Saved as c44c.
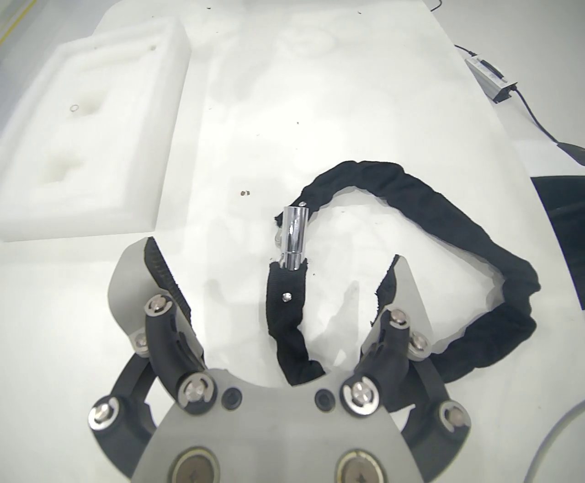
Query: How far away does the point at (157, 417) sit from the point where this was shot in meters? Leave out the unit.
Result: 0.157
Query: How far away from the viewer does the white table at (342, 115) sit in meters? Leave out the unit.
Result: 0.245
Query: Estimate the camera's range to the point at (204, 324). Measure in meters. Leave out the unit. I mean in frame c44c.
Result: 0.180
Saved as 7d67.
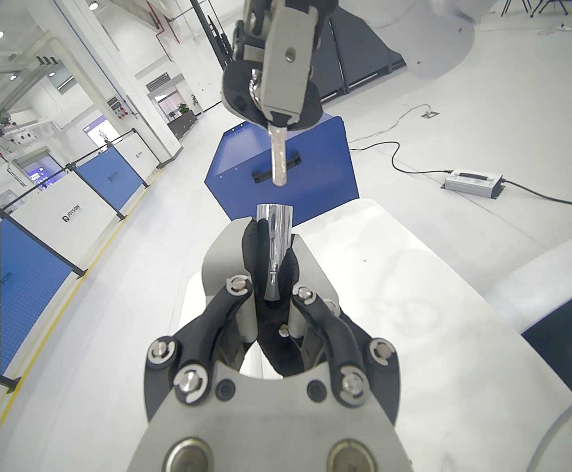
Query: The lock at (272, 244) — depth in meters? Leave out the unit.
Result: 0.108
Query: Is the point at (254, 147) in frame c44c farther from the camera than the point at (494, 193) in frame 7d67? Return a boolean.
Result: false
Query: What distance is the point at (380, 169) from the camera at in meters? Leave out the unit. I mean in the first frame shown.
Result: 0.194
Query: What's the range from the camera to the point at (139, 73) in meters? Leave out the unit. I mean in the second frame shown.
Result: 5.288
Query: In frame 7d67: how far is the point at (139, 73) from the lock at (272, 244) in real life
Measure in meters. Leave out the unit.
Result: 7.626
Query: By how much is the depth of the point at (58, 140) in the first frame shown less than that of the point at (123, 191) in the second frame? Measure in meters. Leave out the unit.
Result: 3.982
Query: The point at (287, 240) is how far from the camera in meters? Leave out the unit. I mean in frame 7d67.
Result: 0.110
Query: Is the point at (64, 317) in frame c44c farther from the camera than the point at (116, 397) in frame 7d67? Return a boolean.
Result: false
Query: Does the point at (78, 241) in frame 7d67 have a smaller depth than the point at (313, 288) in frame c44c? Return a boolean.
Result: false
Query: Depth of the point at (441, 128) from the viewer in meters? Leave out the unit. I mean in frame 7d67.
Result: 1.796
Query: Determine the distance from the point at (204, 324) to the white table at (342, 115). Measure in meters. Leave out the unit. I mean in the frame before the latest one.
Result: 0.261
